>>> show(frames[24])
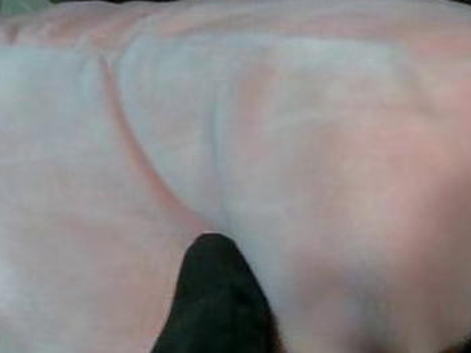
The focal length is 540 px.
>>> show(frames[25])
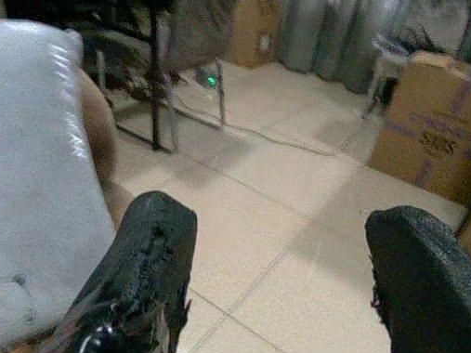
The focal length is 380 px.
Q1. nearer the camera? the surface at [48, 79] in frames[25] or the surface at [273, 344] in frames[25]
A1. surface at [48, 79] in frames[25]

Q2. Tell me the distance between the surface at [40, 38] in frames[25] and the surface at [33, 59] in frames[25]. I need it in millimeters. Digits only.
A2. 33

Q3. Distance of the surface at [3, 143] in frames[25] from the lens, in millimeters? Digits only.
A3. 417

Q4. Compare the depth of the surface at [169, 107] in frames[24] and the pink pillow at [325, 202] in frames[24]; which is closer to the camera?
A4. pink pillow at [325, 202] in frames[24]

